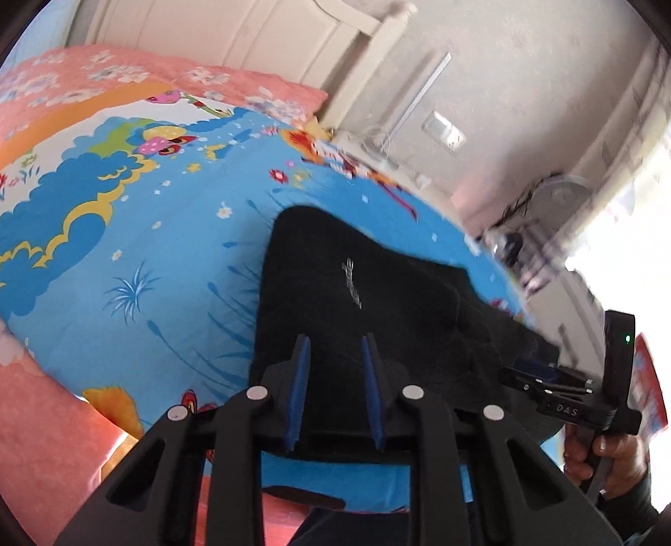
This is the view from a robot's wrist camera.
For this photo, is the small grey logo seen at column 350, row 286 or the spot at pixel column 398, row 195 closer to the camera?
A. the spot at pixel column 398, row 195
B. the small grey logo seen at column 350, row 286

B

What's the distance from my viewpoint to the spot at pixel column 500, row 221?
A. 0.430 metres
B. 0.879 metres
C. 1.795 metres

B

Between the spot at pixel column 367, row 461 and the blue cartoon sheet seen at column 166, row 261, which is at greater depth?
A. the blue cartoon sheet seen at column 166, row 261
B. the spot at pixel column 367, row 461

A

Where along the depth axis is the spot at pixel column 535, row 392, counting from the camera?
A. 0.565 metres
B. 0.313 metres
C. 0.173 metres

C

